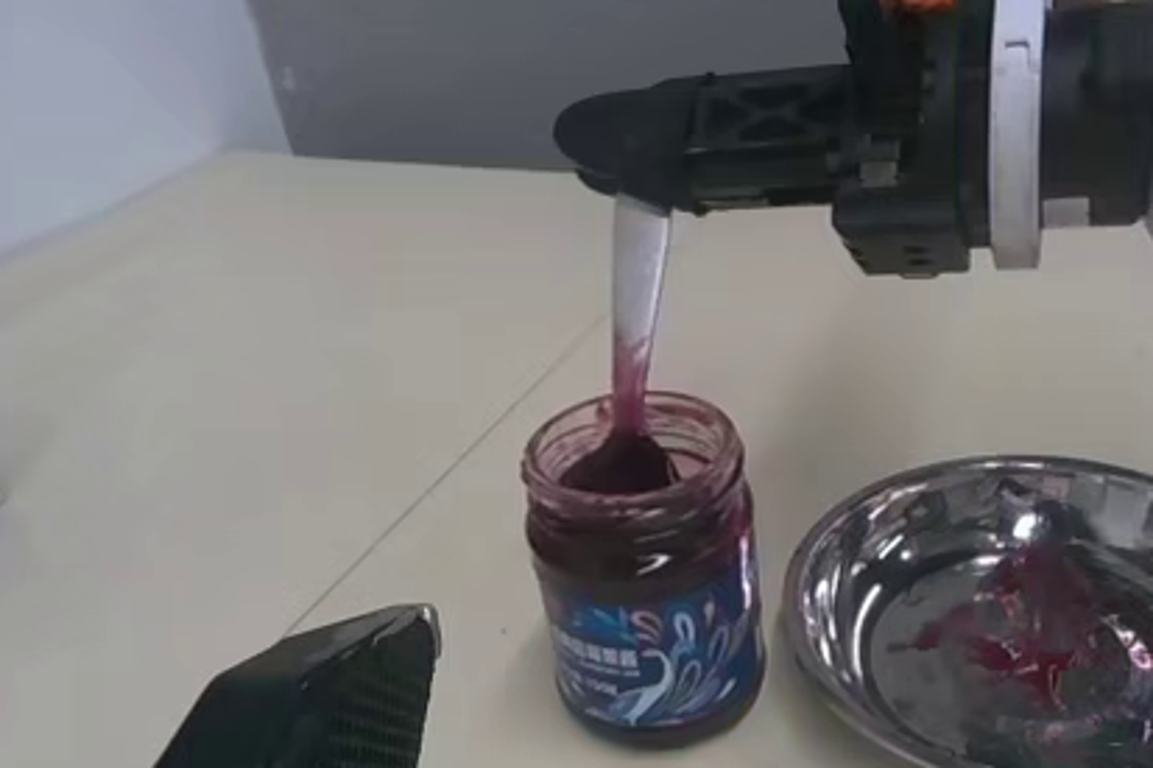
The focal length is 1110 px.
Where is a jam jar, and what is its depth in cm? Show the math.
Position in the image: (651, 579)
Edges: (540, 581), (754, 562)
Apparent size = √((754 - 540)² + (581 - 562)²) = 215 px
Real size ≈ 5.2 cm
Depth = focal length · real size / apparent size = 1110 · 5.2 / 215 = 26.8 cm
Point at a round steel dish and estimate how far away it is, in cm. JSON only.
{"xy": [992, 613], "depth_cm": 31.7}
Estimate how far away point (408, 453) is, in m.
0.422
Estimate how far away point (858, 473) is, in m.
0.394
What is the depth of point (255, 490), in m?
0.408
